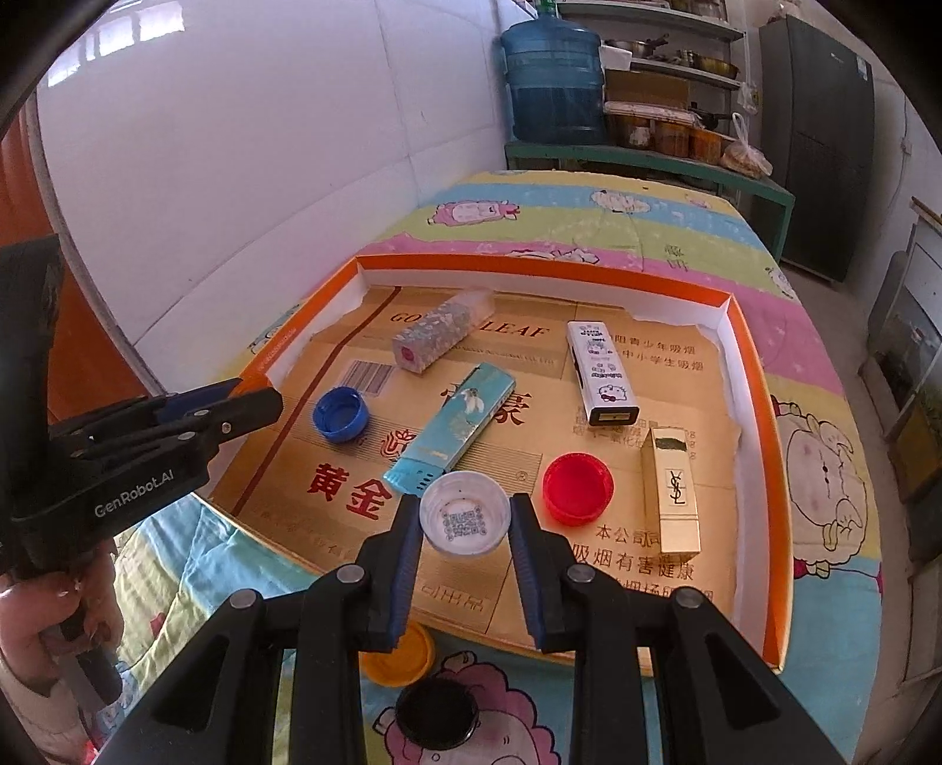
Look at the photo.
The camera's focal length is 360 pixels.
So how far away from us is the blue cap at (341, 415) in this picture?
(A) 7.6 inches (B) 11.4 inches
A
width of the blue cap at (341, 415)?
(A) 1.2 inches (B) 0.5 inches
A
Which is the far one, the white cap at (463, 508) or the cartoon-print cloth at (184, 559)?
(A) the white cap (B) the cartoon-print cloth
B
